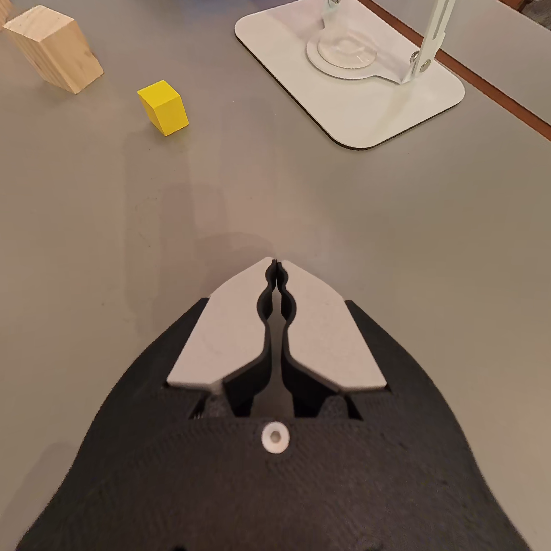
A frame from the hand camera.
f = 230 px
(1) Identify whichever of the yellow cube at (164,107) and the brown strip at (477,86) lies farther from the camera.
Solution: the brown strip
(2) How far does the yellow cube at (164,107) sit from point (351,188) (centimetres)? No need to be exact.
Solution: ~17 centimeters
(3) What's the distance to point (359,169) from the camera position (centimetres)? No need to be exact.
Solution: ~20 centimeters
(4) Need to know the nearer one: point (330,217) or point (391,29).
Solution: point (330,217)
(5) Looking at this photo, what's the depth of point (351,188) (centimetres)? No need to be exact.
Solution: ~20 centimeters
